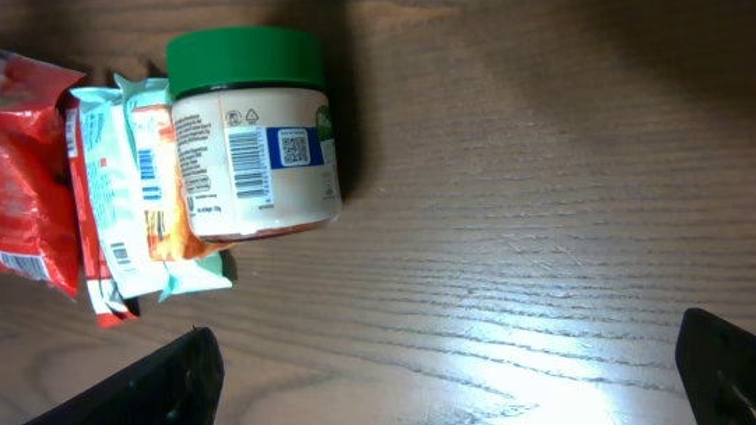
1. is the jar over 3 cm wide
Return a boolean.
true
2. Estimate the camera's range to the red snack packet seen at 37,238. Reply in plain English.
Depth: 29.0 cm.
